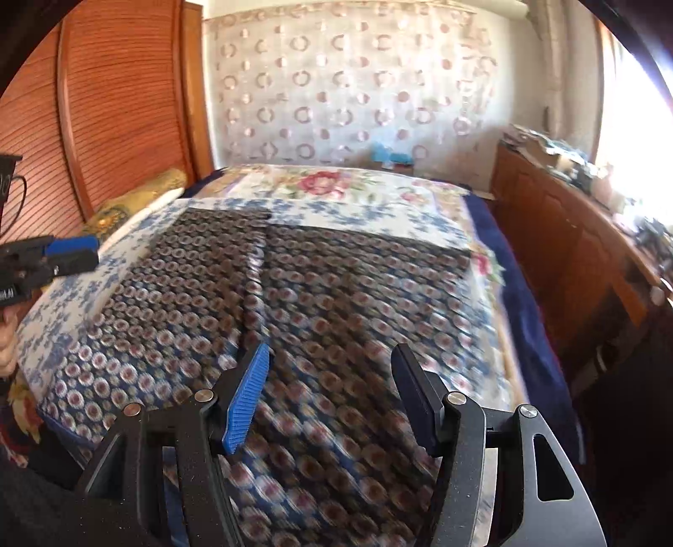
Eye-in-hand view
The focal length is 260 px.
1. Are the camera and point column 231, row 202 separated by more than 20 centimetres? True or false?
True
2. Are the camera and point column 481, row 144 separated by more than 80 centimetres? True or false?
True
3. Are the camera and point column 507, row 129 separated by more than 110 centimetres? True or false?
True
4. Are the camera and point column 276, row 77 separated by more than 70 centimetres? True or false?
True
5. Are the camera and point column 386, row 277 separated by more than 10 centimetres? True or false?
True
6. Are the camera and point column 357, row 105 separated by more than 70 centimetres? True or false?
True
